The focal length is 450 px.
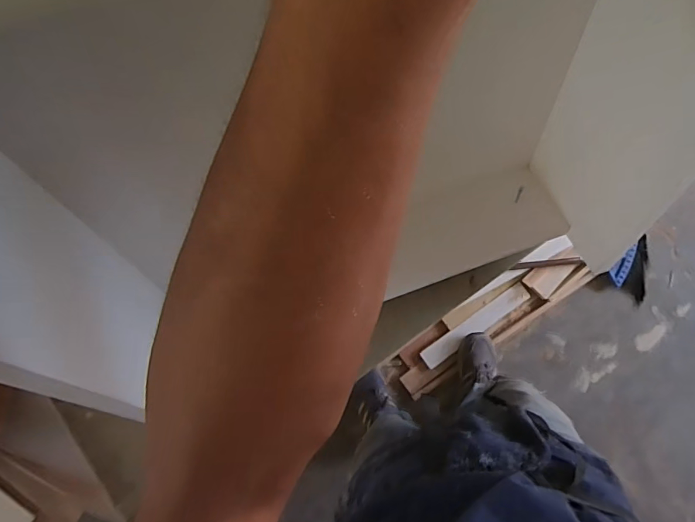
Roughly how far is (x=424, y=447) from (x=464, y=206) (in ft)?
1.099

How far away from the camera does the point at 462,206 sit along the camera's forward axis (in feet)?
2.120

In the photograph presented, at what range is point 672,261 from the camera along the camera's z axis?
134.6 cm

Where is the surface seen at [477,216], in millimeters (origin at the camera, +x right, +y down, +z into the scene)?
(188, -64, 645)

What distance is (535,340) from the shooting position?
51.94 inches

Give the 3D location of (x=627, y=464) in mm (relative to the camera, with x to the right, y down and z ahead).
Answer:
(793, 576, 1262)

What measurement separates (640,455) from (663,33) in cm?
130.8

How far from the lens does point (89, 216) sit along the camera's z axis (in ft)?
1.307

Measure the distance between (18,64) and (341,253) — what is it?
1.129 ft

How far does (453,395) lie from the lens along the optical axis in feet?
4.213

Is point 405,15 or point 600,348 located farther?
point 600,348

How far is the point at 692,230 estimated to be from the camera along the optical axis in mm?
1341

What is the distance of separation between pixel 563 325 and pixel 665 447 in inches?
17.03

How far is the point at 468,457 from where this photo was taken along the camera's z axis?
0.466 metres

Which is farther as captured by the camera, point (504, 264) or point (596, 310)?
point (596, 310)

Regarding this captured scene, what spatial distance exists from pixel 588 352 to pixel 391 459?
3.412 feet

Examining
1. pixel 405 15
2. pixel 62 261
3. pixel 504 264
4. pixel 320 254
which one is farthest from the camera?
pixel 504 264

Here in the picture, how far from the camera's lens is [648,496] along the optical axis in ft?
4.074

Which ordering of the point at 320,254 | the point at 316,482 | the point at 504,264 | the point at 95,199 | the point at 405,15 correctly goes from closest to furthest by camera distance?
the point at 405,15 < the point at 320,254 < the point at 95,199 < the point at 504,264 < the point at 316,482

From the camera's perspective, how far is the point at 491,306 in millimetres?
1308

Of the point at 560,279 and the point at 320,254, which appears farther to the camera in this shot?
the point at 560,279

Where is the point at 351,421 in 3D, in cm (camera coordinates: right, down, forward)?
(1.2, 44.7, 124.5)

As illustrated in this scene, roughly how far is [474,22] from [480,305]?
897mm
